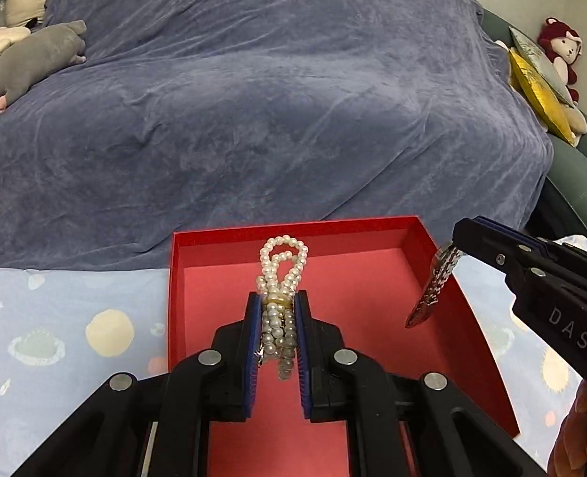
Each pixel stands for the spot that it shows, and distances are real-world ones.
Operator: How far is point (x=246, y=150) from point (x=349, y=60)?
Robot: ~49.8 centimetres
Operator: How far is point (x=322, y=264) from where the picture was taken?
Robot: ~28.7 centimetres
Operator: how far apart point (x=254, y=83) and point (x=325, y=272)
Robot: ~52.0 centimetres
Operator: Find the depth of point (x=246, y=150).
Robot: ~63.5 centimetres
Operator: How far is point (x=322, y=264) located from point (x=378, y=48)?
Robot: ~94.3 centimetres
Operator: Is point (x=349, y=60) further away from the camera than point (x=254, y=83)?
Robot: yes
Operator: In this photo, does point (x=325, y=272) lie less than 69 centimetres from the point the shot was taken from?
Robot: yes
